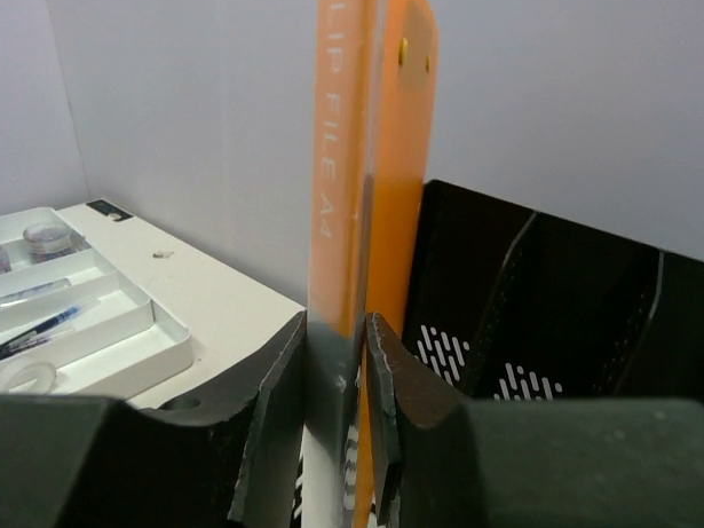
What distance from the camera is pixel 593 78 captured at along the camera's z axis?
36.0 cm

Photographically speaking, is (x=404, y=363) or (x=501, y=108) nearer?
(x=404, y=363)

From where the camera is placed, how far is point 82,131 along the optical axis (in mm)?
830

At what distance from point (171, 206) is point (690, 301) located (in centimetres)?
73.7

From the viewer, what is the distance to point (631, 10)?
1.088ft

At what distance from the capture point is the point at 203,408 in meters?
0.071

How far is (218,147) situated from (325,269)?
594 mm

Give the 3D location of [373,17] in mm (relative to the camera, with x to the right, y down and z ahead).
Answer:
(5, -53, 97)

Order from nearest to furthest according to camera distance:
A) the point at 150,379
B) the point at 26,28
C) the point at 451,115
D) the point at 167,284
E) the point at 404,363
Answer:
1. the point at 404,363
2. the point at 451,115
3. the point at 150,379
4. the point at 167,284
5. the point at 26,28

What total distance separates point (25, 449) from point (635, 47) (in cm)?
42.7

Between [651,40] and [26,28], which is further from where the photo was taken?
[26,28]

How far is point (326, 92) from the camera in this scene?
0.342 ft

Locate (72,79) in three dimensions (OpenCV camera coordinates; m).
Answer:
(-0.485, -0.320, 0.782)

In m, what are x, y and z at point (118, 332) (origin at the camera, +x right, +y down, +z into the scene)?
(-0.283, 0.083, 0.541)

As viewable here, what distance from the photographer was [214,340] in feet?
1.872

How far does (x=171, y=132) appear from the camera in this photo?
0.698m

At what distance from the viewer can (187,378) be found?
1.676 ft

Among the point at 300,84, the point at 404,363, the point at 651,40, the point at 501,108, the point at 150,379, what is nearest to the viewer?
the point at 404,363

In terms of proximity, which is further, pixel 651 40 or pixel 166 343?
pixel 166 343

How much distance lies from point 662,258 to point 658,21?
7.55 inches

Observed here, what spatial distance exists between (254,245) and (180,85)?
25.2 centimetres

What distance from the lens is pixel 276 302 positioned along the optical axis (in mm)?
652

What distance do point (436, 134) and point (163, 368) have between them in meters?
0.387
